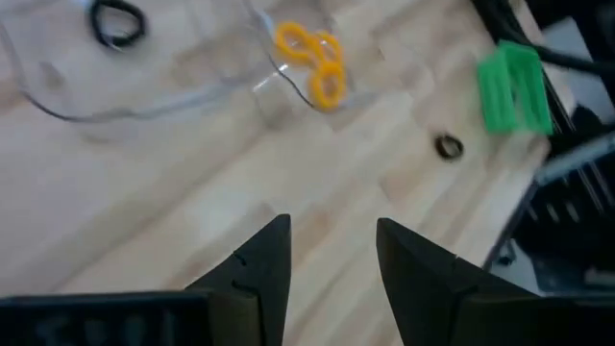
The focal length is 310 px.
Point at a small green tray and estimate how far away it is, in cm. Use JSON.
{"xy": [522, 78], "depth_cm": 58.6}
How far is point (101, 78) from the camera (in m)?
0.292
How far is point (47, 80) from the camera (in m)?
0.272
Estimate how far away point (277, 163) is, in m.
0.362
